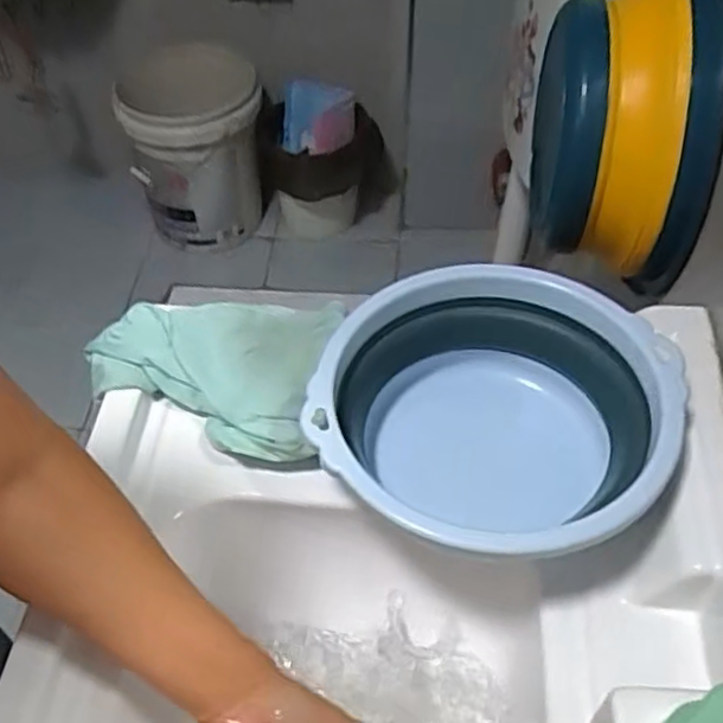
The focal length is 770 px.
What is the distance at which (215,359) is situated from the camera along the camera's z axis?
1.991ft

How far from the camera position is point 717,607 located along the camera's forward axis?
497mm

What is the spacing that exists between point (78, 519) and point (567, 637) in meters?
0.324

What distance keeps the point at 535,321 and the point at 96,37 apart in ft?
4.307

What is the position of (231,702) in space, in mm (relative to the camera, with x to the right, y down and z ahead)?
(-78, 205, 450)

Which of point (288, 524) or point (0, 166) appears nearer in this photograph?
point (288, 524)

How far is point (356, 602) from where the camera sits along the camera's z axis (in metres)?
0.584

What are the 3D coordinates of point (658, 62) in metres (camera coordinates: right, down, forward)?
(0.239, -0.241, 0.665)

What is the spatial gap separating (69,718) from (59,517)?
0.511 feet

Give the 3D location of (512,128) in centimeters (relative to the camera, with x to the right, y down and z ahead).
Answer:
(20.4, -31.5, 109.6)

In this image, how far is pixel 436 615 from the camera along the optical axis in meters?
0.582

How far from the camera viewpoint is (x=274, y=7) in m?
1.689

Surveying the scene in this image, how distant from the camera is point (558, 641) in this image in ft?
1.680

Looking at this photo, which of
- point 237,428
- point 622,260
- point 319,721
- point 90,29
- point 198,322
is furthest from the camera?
point 90,29

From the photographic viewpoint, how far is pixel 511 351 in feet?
2.030

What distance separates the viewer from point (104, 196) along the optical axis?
1709mm

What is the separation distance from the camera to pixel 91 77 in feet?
5.255

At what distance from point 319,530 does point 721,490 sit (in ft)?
0.898

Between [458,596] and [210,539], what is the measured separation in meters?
0.191

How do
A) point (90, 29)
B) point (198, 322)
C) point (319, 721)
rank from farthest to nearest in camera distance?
point (90, 29)
point (198, 322)
point (319, 721)

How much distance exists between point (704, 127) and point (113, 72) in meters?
1.299

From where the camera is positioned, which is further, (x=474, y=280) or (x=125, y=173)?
(x=125, y=173)

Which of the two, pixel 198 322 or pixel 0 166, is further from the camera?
pixel 0 166
